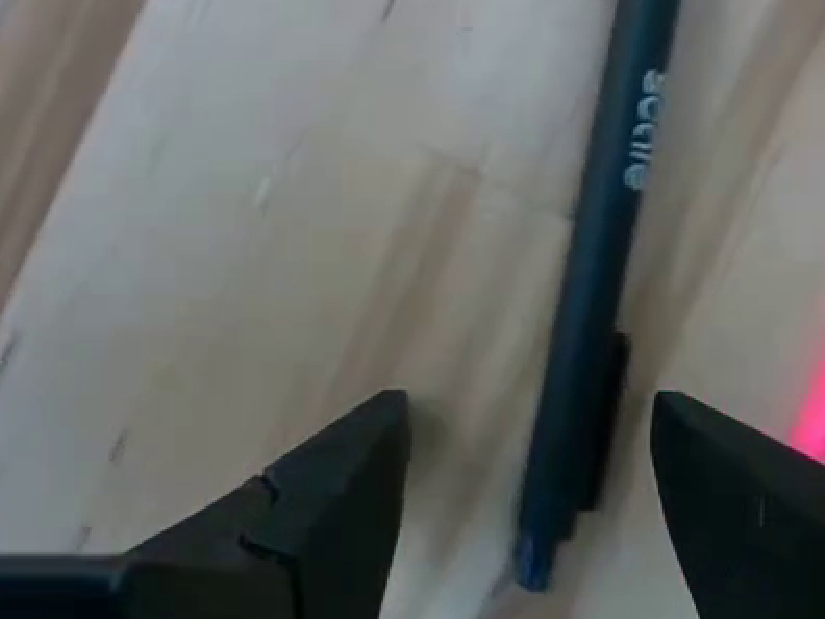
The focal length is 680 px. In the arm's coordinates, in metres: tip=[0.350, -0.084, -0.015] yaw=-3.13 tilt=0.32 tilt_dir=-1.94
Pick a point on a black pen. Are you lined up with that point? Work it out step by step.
Black pen: at (611, 240)
Going straight down, the gripper lands at: (542, 426)
Error right in the picture ≈ 0.009 m
Error up in the picture ≈ 0.030 m
Picture right, in the arm's axes = (cos(yaw), sin(yaw)) = (cos(-3.13), sin(-3.13)) = (-1.000, -0.012)
Picture up, in the arm's axes = (-sin(yaw), cos(yaw)) = (0.012, -1.000)
Move = error right × picture right + error up × picture up = 0.009 × (-1.000, -0.012) + 0.030 × (0.012, -1.000) = (-0.009, -0.030) m
Goal = tip + move = (0.350, -0.084) + (-0.009, -0.030) = (0.341, -0.114) m
Distance to move = √((-0.009)² + (-0.030)²) = 0.031 m
Lined up (within 0.02 m)? 0.031 ≥ 0.02, so no
